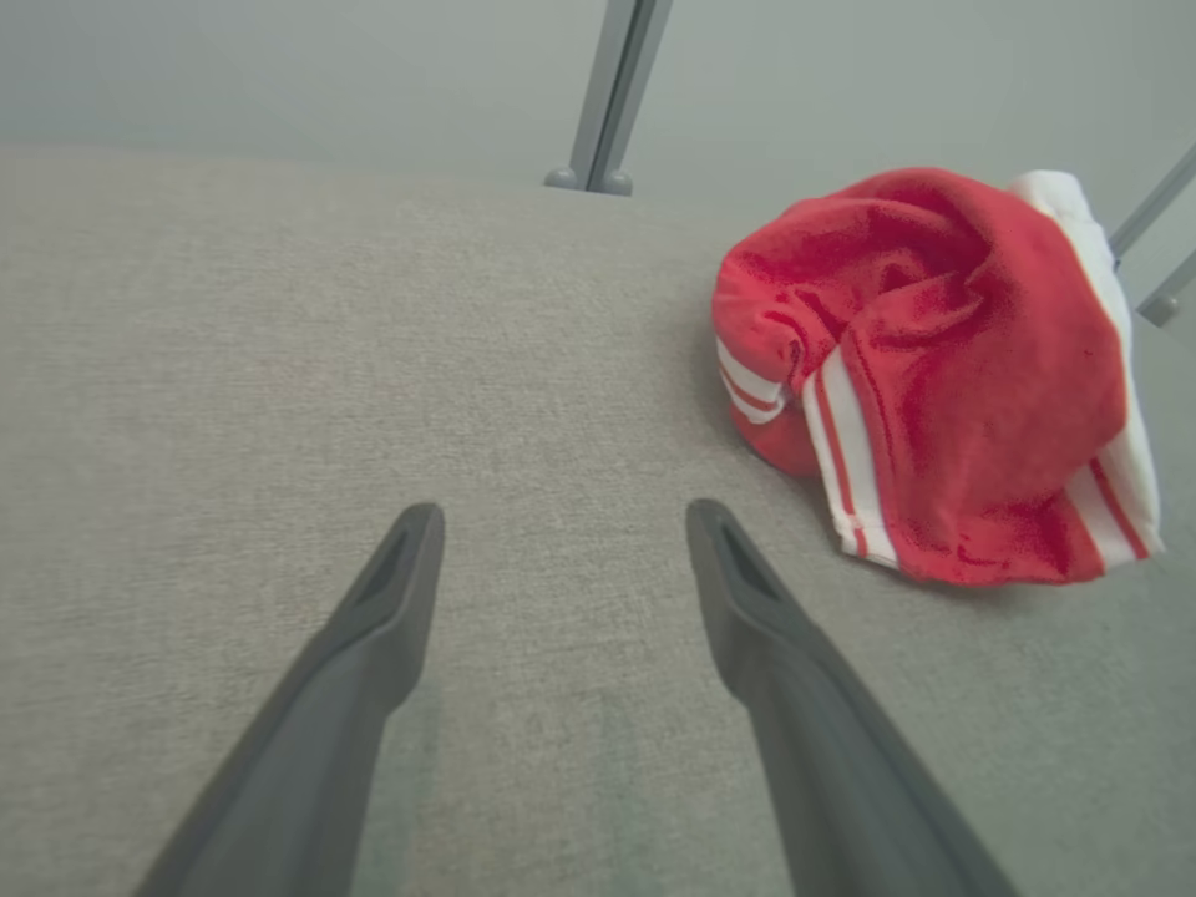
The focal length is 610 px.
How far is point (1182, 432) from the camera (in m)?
0.36
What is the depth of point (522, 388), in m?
0.22
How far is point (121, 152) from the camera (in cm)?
29.7
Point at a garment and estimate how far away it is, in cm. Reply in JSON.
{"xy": [948, 375], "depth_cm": 18.6}
